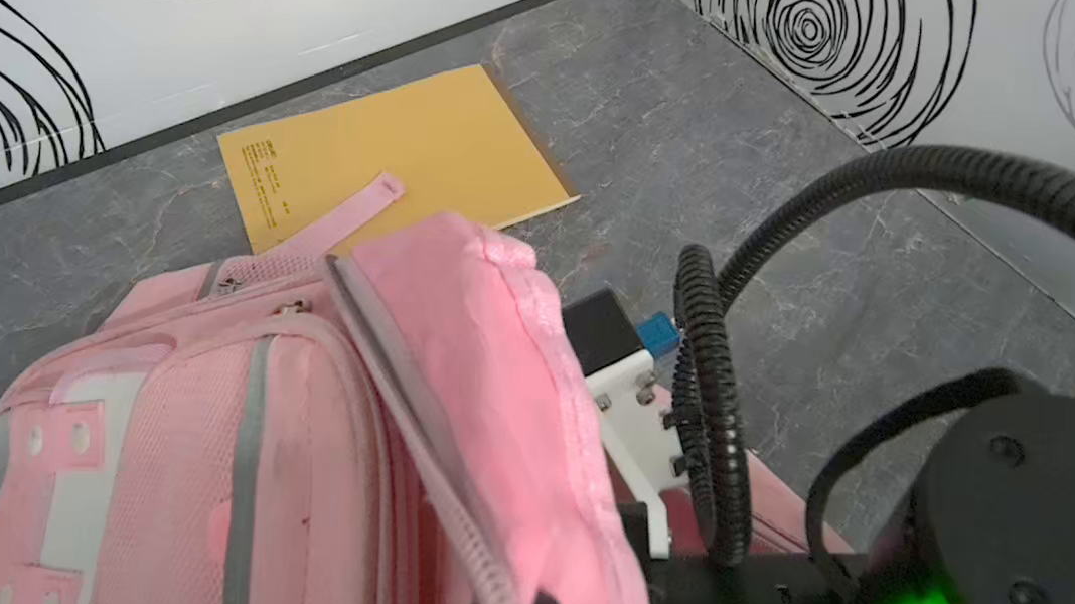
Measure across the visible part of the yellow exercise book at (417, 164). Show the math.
Actual size ≈ 24.5 cm
Endpoints: (241, 213), (529, 134)
Size in the image = √((529 - 241)² + (213 - 134)²) = 299 px
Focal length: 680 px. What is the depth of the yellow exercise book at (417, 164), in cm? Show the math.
Distance = focal length · actual size / size in the image = 680 · 24.5 / 299 = 55.7 cm
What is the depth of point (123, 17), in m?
0.533
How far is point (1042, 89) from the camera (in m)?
0.541
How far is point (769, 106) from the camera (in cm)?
65.0
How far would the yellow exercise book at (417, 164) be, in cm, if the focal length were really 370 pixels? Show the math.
Distance = focal length · actual size / size in the image = 370 · 24.5 / 299 = 30.3 cm
